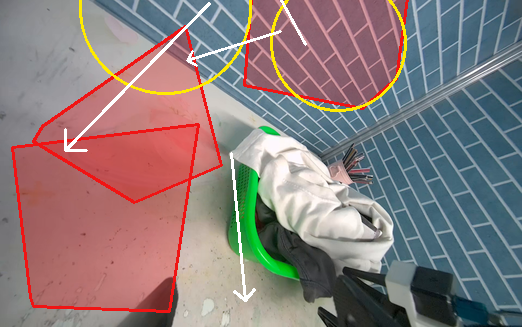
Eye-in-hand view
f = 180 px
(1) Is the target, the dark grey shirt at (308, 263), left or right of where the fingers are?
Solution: Right.
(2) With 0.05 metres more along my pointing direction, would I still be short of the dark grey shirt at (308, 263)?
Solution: Yes.
